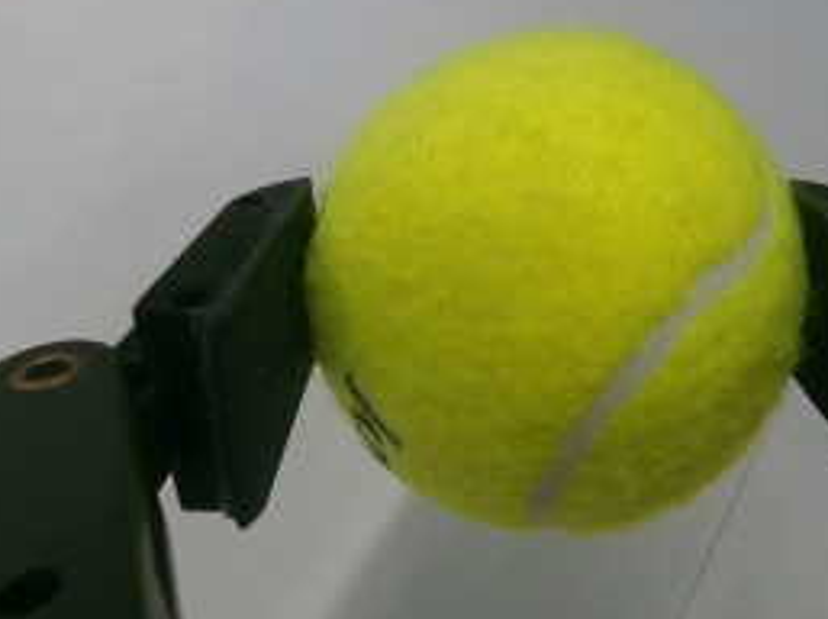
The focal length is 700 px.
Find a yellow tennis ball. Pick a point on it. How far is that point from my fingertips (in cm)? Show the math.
Where the fingertips would meet: pixel (532, 259), depth: about 10.8 cm
Yellow tennis ball: pixel (555, 265), depth: about 8.1 cm
Ahead = object depth - fingertip depth = 8.1 - 10.8 = -2.7 cm
Right of the fingertips: about 0.1 cm
Down from the fingertips: about 0.2 cm
Straight-line distance = sqrt(ahead^2 + right^2 + down^2) = sqrt((-2.7)^2 + 0.1^2 + 0.2^2) = 2.7 cm
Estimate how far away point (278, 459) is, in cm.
9.4
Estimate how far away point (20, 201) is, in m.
0.203
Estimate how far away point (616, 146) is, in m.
0.083
